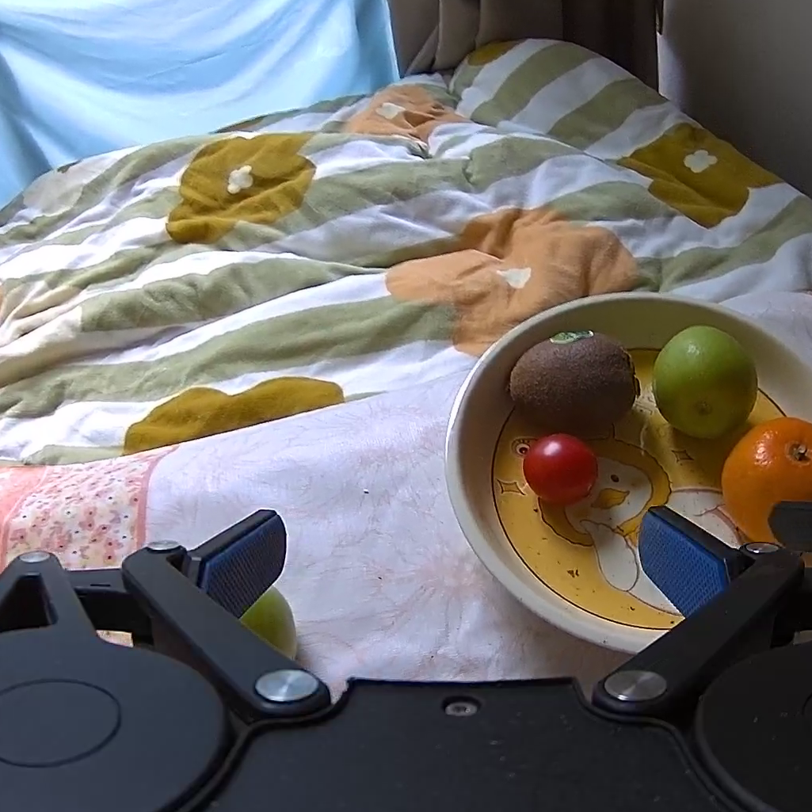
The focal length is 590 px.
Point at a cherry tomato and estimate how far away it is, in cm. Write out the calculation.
Position in the image: (560, 466)
Endpoints: (523, 469), (597, 469)
Apparent span = 597 - 523 = 74 px
Real span ≈ 3.3 cm
Depth = focal length * real span / apparent span = 590 * 3.3 / 74 = 26.3 cm
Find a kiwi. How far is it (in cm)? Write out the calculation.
Position in the image: (573, 384)
Endpoints: (509, 392), (635, 378)
Apparent span = sqrt((635 - 509)^2 + (392 - 378)^2) = 127 px
Real span ≈ 6.1 cm
Depth = focal length * real span / apparent span = 590 * 6.1 / 127 = 28.3 cm
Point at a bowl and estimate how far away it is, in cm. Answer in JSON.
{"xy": [569, 559], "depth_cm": 24.7}
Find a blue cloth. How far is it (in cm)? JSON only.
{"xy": [208, 9], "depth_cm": 106.7}
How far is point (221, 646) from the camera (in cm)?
6.9
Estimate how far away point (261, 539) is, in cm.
13.0
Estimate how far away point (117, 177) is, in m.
0.901
